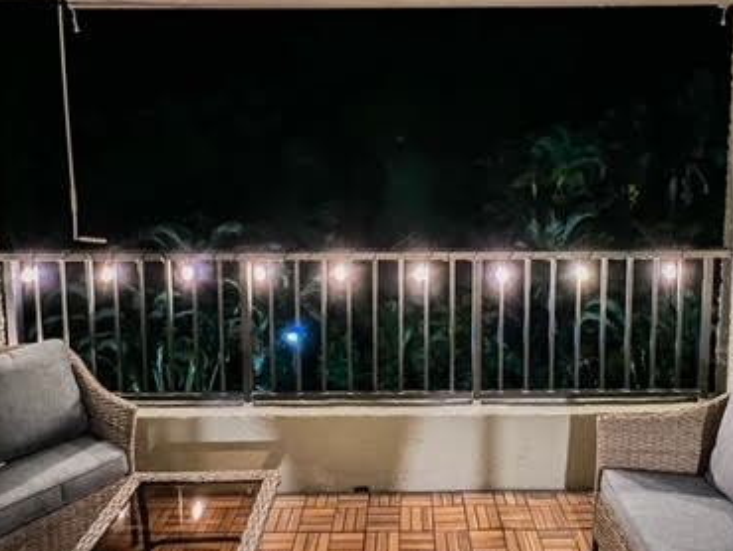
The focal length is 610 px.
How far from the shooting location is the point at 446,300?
14.4 ft

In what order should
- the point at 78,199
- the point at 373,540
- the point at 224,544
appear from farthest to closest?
the point at 78,199 → the point at 373,540 → the point at 224,544

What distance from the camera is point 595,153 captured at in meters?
3.77

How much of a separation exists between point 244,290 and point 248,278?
7 cm

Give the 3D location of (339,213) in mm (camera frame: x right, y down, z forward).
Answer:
(-166, -425, 4016)

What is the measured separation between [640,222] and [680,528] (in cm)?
224

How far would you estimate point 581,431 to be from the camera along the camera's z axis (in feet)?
10.3

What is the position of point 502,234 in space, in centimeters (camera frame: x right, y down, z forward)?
(91, -28, 397)

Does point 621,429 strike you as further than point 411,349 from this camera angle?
No

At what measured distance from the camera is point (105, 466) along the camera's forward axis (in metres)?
2.73

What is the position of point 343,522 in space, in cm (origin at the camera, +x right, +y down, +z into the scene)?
(-9, 112, 300)

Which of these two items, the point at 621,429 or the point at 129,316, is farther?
the point at 129,316

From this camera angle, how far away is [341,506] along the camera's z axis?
10.3 ft

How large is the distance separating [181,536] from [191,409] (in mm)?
1041

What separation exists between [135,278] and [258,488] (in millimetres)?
2320

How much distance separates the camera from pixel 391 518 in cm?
301

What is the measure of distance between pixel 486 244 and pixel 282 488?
1.91 meters

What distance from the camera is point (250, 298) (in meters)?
3.22

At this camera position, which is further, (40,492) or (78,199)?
(78,199)

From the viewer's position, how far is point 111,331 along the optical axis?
169 inches

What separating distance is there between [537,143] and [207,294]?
98.0 inches

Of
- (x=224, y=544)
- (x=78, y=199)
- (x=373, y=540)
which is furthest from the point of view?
(x=78, y=199)

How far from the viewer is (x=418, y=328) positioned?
14.3 ft
